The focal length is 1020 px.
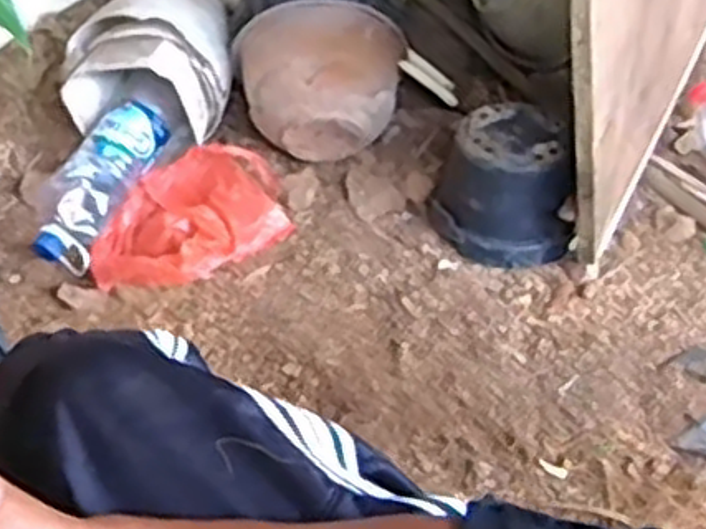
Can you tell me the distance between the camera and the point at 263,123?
1266 mm

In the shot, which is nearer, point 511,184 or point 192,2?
point 511,184

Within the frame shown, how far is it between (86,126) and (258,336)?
1.240 feet

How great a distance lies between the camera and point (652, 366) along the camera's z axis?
1053 millimetres

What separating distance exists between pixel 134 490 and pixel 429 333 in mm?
606

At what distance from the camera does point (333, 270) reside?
117.8cm

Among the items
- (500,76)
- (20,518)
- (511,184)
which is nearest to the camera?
(20,518)

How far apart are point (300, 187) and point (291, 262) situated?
0.118m

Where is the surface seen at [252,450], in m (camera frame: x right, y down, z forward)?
(-0.053, 0.097, 0.538)

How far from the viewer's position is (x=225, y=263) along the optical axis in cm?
117.6

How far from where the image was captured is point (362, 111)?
122.7cm

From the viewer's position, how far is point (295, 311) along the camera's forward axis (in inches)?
45.15

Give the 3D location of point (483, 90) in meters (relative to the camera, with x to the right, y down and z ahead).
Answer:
(0.187, -0.249, 1.440)

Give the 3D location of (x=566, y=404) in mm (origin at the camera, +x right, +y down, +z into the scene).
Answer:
(217, 142, 1030)

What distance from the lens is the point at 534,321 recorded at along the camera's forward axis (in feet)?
3.638

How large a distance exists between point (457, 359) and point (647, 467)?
0.733 ft

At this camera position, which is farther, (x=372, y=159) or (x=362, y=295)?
(x=372, y=159)

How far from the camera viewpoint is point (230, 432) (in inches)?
21.35

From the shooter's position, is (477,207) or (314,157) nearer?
(477,207)

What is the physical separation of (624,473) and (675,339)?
7.39 inches

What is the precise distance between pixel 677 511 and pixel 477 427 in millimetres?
208

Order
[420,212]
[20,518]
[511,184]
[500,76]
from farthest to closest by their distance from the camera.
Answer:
[500,76] → [420,212] → [511,184] → [20,518]

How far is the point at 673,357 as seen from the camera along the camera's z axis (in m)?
1.059
